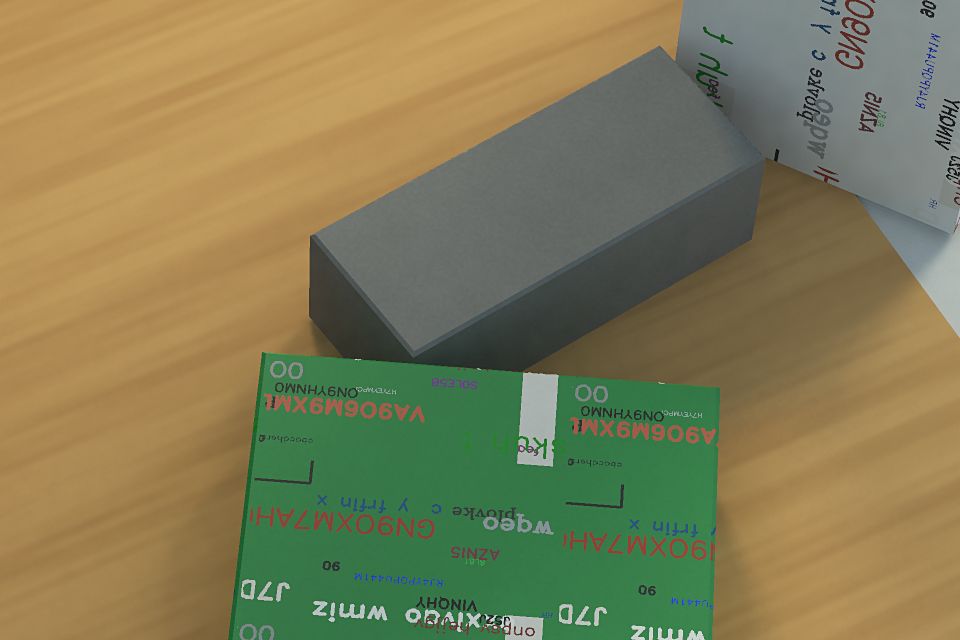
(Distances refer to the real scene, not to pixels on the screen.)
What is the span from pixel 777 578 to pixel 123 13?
18.0 cm

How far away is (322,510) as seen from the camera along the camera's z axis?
657 millimetres

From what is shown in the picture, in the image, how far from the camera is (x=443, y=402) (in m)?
0.67

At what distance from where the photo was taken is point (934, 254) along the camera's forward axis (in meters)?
0.73

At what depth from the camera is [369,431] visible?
66.7 cm

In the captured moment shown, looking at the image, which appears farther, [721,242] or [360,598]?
[721,242]

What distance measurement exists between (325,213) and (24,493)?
8.5 centimetres

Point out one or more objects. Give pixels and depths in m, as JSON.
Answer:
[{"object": "block", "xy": [541, 227], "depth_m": 0.695}]

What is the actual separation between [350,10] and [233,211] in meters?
0.06

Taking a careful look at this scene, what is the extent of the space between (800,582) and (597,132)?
0.09 metres

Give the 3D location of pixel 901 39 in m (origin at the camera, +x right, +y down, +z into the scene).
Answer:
(0.078, -0.052, 0.695)

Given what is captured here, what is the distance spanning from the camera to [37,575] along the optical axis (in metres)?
0.68

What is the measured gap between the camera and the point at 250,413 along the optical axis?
27.59 inches

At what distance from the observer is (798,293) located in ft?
2.37

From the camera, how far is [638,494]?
662 mm

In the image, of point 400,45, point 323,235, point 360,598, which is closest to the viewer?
point 360,598

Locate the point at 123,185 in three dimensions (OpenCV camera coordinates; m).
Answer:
(-0.069, -0.026, 0.730)

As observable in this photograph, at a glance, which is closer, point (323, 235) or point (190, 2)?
point (323, 235)
